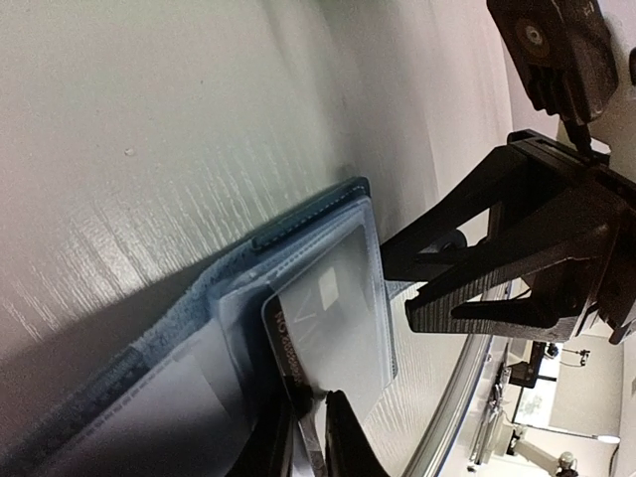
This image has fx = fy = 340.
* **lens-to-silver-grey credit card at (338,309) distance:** 11.0 centimetres.
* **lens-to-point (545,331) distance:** 11.0 centimetres.
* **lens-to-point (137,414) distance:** 6.2 centimetres.
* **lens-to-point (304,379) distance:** 9.6 centimetres.
